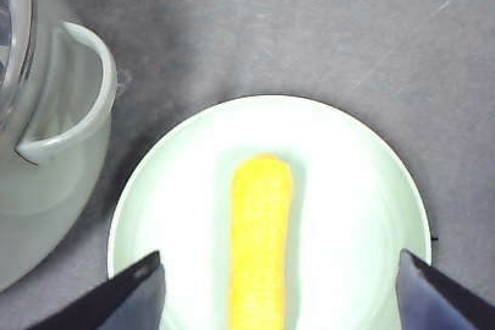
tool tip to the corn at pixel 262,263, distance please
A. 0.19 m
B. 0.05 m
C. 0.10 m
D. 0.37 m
A
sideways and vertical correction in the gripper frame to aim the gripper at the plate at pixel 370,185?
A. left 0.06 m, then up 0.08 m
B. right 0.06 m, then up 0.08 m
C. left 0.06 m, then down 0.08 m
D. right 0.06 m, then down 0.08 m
D
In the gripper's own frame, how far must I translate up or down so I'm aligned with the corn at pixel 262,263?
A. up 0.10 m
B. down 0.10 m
B
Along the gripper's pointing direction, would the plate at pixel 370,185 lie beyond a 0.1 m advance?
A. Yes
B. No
A
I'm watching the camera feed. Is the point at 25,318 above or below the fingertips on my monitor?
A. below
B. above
A
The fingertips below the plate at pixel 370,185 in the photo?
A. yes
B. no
A
